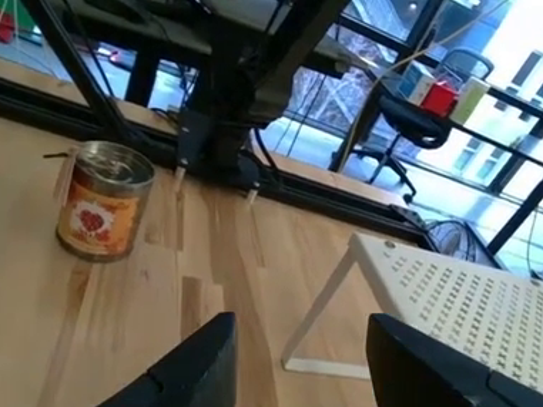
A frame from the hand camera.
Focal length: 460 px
In a straight line, how far is the orange label located at (97, 215) from the fingertips? (Unit: inches) Roughly is fine.
14
What left-right shift would put the TCP in line with the tin located at (110, 181)? (Unit: inches) Roughly is fine. Use signs: + is right.
-6
Distance from the jaw tips to the tin located at (110, 181) along the approach axis? (Unit: inches) Roughly is fine.
12
